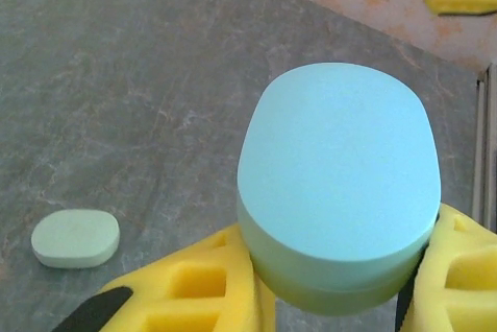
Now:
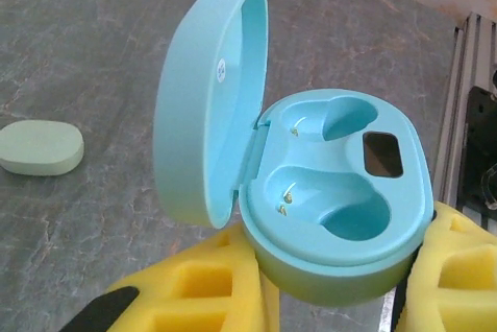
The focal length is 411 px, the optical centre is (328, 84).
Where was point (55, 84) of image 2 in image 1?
[89, 165]
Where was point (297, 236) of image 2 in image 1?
moved
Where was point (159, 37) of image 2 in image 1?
[188, 109]
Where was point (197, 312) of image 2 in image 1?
on the gripper
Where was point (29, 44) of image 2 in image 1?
[63, 124]
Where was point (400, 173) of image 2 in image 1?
out of view
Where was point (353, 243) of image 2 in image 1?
moved
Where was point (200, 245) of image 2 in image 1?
on the gripper
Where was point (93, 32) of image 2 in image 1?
[124, 109]
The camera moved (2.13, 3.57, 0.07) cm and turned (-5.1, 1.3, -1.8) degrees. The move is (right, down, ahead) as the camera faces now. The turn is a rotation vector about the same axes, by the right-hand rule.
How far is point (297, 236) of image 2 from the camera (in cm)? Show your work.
Match in image 1: it moved, so can't triangulate
Depth by eye ≈ 7.1 cm
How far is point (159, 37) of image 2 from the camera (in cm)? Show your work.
Match in image 1: (188, 109)
Lens distortion: small
Without the rotation = (188, 109) rotated by (5.1, -1.3, 1.8) degrees = (178, 68)
Parallax in y = 68 − 37 = 31 px
Pixels from centre = 68 − 84 = -16 px
Depth = (focal length × move down − pixels from centre × move ahead) ÷ parallax = (411 × 3.57 − (-16) × 0.07) ÷ 31 = (1467.27 − (-1.12)) ÷ 31 = 1468.39 ÷ 31 = 47.4 cm
